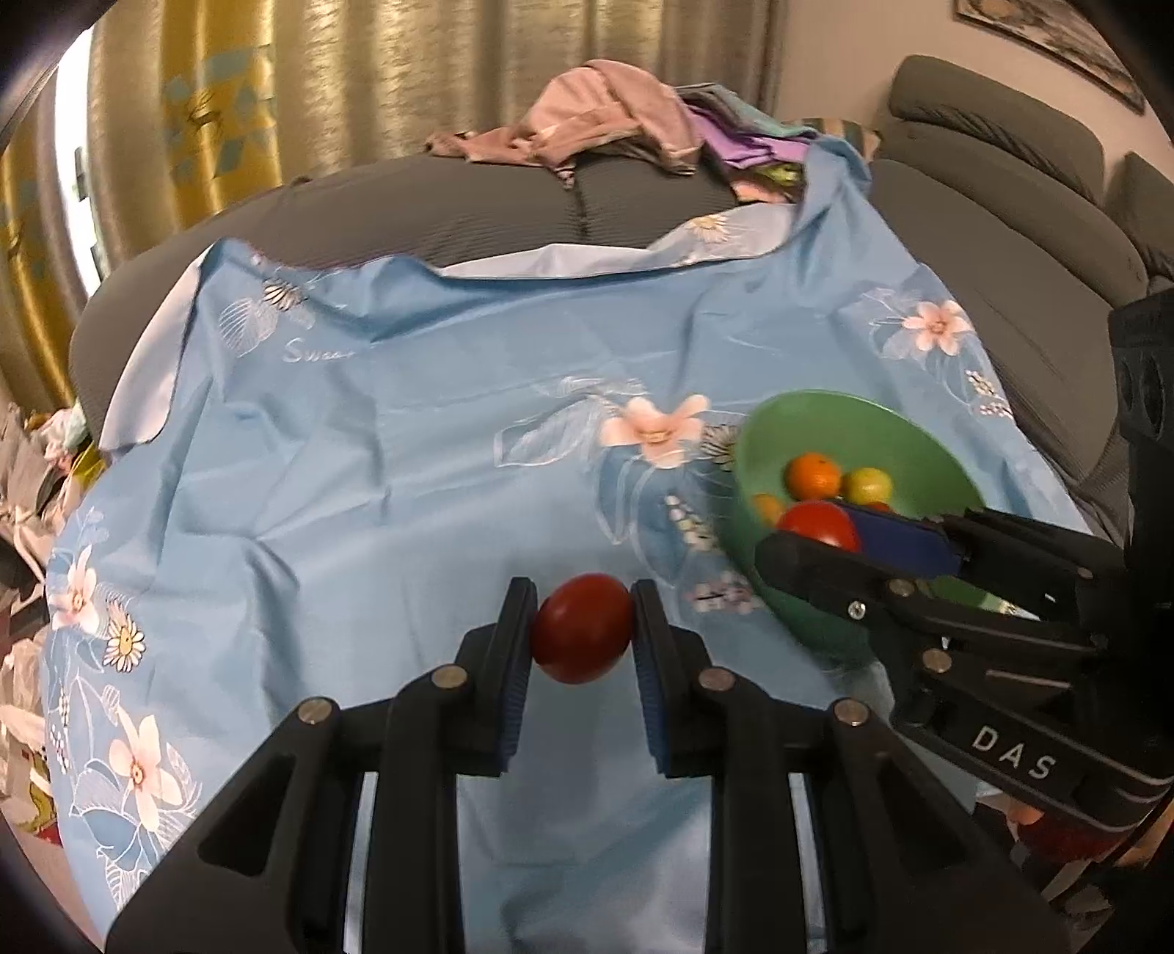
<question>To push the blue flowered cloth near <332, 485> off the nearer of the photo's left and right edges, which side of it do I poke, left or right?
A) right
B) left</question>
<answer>A) right</answer>
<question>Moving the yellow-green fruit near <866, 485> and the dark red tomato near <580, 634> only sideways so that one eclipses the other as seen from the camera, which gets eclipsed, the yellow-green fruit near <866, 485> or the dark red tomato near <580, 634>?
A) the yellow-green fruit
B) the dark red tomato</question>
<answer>A) the yellow-green fruit</answer>
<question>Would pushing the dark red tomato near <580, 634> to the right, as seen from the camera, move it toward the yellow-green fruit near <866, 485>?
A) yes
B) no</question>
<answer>A) yes</answer>
